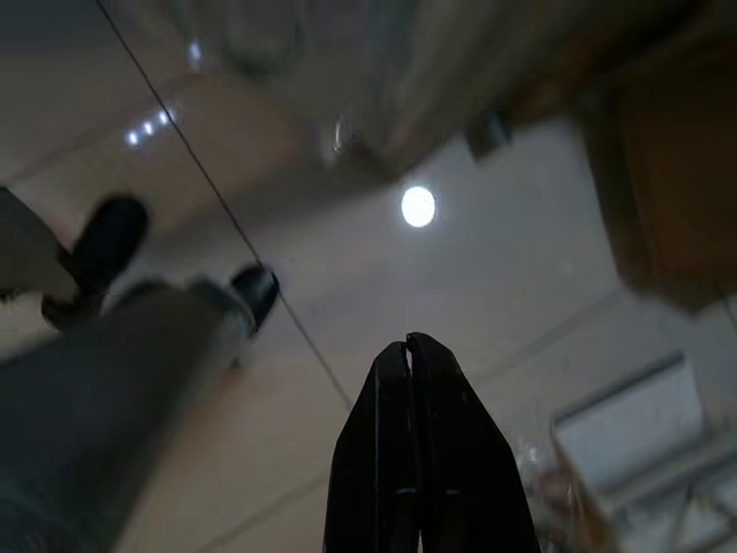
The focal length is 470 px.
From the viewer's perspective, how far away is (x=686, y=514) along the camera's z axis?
2.210 feet

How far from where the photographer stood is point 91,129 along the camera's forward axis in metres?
0.624

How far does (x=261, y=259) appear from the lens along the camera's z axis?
659 millimetres

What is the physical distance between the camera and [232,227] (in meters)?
0.650

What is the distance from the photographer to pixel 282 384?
26.51 inches

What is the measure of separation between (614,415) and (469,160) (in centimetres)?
45.2

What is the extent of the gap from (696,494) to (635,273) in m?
0.334

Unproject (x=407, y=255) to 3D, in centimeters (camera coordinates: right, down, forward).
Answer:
(5.5, -2.3, 67.5)

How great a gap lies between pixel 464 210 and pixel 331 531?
2.132ft

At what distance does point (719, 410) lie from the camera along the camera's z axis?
0.742m

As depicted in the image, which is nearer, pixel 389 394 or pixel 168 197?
pixel 389 394

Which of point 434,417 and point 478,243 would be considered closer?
point 434,417

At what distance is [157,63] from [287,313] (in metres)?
0.392

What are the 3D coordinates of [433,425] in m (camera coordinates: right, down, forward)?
(0.010, 0.025, 0.076)

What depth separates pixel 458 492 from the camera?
6.6cm

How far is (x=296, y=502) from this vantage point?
0.687 meters

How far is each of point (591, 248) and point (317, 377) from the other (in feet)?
1.532

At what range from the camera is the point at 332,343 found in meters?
0.674

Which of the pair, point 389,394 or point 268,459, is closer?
point 389,394

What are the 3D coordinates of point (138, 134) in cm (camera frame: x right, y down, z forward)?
(-31.2, -18.6, 63.1)

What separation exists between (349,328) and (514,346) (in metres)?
0.253
